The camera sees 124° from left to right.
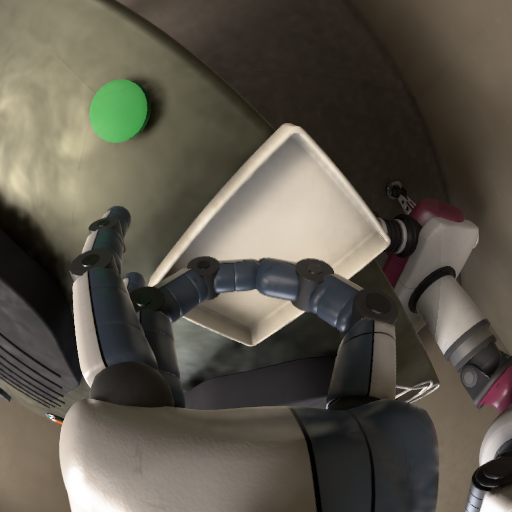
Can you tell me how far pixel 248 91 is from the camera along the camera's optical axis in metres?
0.703

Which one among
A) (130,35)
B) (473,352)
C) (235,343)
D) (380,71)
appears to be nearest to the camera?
(130,35)

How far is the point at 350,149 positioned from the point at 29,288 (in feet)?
3.460

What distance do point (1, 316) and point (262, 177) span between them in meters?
0.339

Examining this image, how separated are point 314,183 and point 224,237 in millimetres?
81

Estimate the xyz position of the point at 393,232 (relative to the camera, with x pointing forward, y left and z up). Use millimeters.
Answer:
(527, -349, 60)

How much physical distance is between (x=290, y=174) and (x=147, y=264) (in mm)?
145

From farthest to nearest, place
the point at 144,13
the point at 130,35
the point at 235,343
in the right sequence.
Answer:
the point at 144,13 → the point at 235,343 → the point at 130,35

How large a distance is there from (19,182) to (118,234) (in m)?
0.167

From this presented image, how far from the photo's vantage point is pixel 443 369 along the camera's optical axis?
1.368 metres

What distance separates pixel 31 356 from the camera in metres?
0.211

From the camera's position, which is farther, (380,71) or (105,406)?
(380,71)

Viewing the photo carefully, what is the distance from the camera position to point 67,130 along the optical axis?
0.387 ft

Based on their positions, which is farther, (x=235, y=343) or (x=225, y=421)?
(x=235, y=343)

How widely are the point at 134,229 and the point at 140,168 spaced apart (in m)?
0.053

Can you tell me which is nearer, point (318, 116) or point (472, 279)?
point (318, 116)

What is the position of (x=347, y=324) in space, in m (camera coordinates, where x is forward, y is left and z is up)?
(0.093, -0.039, -0.029)

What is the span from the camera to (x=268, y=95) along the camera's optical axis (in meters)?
0.718

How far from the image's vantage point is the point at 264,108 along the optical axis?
0.747 metres

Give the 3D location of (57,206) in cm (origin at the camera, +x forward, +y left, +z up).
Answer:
(15.1, 17.3, 4.3)

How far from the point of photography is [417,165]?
0.912 m

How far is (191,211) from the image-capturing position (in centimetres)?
17.4

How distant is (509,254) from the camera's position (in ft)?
2.178
